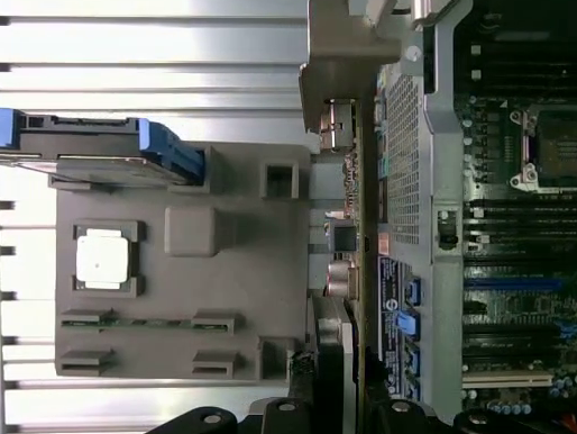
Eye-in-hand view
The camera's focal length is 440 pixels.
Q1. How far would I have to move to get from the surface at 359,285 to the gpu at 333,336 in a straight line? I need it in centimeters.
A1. 1.9cm.

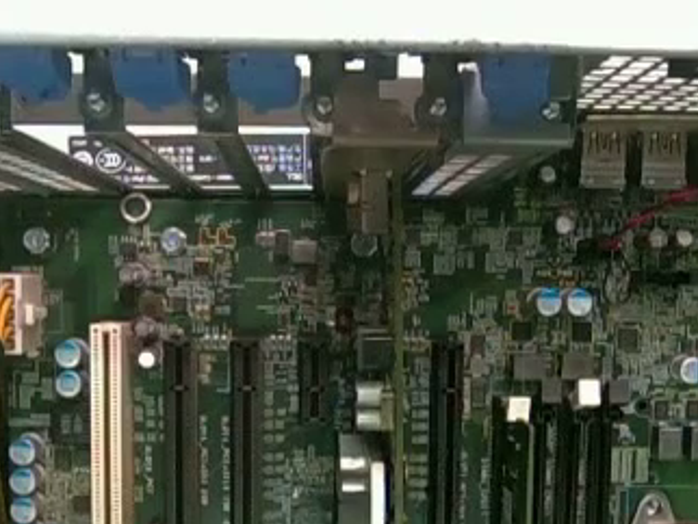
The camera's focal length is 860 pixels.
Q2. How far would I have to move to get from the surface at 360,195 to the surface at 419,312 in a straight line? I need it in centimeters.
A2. 7.3cm.

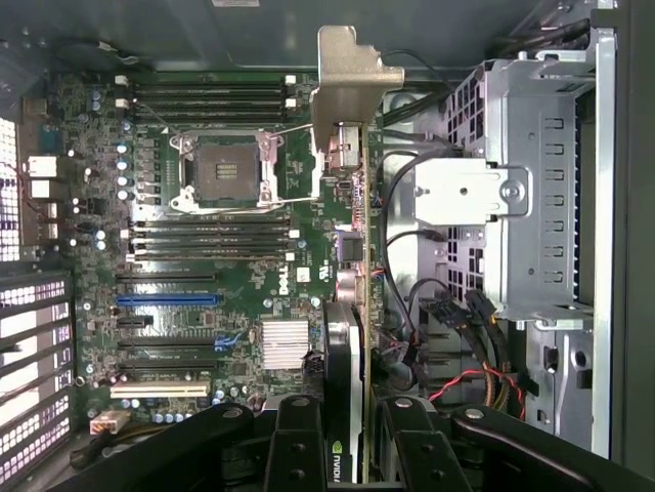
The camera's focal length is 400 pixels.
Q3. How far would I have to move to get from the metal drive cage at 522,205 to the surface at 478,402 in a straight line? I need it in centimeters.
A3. 15.3cm.

